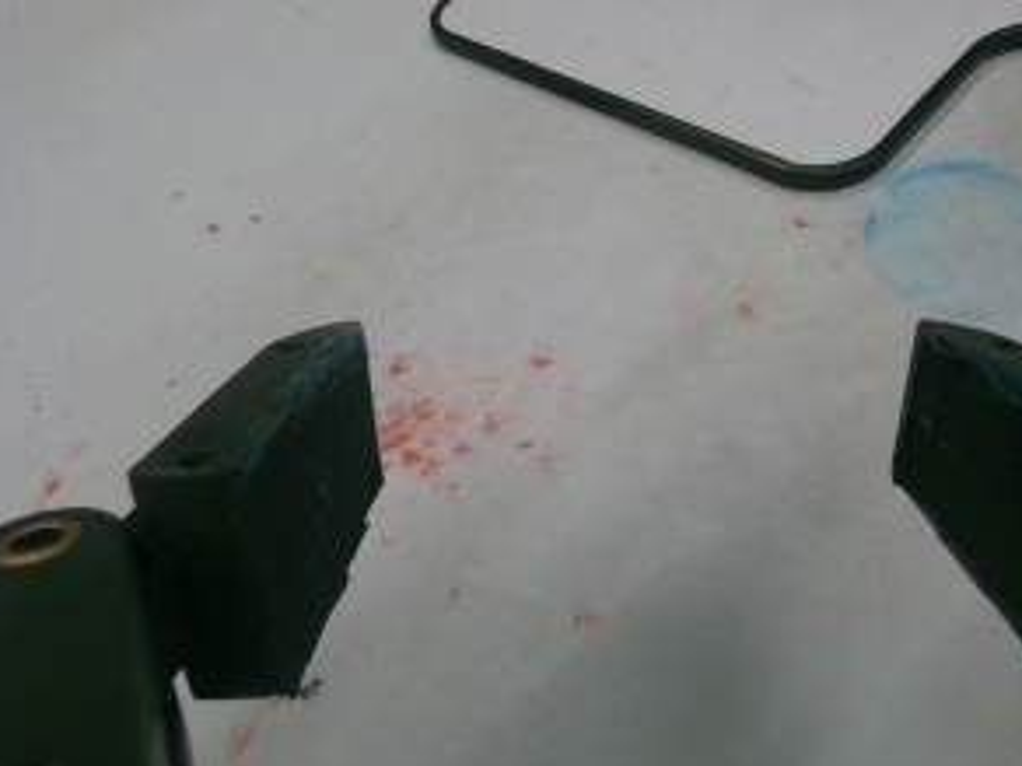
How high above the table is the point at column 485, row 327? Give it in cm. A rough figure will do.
About 0 centimeters
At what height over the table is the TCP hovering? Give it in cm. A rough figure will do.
About 4 centimeters
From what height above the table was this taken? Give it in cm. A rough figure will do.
About 13 centimeters
